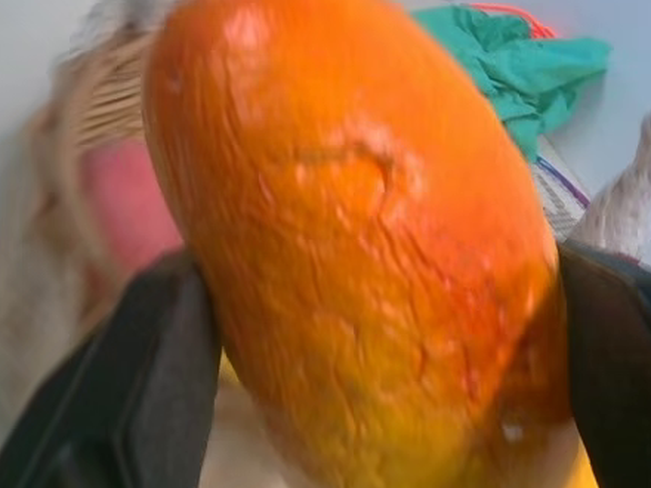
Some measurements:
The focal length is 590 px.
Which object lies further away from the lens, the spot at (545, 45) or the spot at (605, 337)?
the spot at (545, 45)
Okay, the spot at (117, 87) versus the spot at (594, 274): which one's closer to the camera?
the spot at (594, 274)
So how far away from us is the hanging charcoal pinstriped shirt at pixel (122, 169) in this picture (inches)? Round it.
not in the image
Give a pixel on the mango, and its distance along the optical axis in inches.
(354, 262), 3 inches
